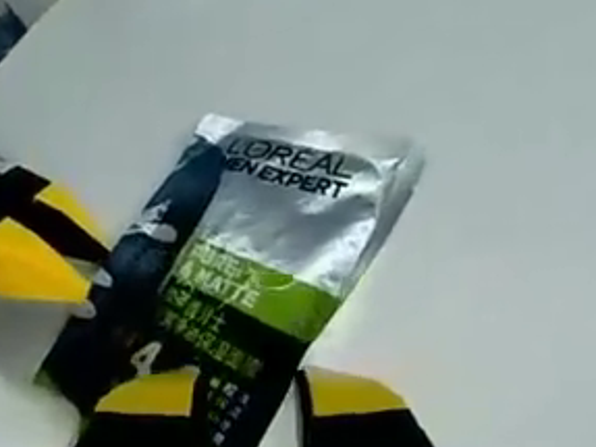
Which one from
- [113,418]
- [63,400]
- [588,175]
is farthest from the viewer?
[63,400]

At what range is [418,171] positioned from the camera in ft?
0.507

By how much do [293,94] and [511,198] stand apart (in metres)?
0.117

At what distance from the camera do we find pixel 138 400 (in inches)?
3.55

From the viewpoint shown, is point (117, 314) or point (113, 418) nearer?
point (113, 418)

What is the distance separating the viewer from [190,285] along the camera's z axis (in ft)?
0.531

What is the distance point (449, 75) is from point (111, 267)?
0.172 m

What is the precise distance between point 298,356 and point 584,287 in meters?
0.090

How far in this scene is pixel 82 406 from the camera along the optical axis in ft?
0.485

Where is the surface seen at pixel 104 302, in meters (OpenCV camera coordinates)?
(-0.082, 0.036, 0.174)

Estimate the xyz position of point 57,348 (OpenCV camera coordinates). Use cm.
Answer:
(-10.6, 5.9, 17.0)

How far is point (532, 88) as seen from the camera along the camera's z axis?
15.3 centimetres

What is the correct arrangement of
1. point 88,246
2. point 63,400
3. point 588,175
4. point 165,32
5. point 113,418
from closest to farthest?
1. point 113,418
2. point 588,175
3. point 63,400
4. point 88,246
5. point 165,32

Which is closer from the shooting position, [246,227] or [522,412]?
[522,412]

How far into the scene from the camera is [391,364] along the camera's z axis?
12.1 cm

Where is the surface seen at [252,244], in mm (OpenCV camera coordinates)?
(-17, 8, 163)

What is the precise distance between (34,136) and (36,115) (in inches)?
1.55

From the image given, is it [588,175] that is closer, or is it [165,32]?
[588,175]

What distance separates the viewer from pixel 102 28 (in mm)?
404

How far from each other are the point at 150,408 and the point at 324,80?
0.166m

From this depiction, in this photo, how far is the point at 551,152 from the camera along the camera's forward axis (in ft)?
0.445

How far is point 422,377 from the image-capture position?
0.379ft
